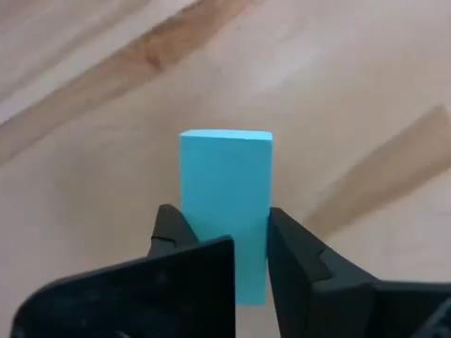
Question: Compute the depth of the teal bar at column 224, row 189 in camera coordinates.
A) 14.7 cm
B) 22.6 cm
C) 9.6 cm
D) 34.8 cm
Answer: C

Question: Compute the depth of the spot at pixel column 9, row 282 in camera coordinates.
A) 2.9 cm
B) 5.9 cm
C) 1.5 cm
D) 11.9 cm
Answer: D

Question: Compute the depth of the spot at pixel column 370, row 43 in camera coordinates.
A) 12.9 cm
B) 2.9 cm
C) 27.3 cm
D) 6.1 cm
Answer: A

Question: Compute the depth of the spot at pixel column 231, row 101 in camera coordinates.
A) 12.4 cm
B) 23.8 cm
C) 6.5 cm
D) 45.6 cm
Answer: A

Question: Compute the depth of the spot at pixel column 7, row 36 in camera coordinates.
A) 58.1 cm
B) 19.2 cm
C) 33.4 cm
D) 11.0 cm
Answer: D

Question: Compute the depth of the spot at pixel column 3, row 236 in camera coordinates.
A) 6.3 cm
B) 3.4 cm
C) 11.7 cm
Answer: C

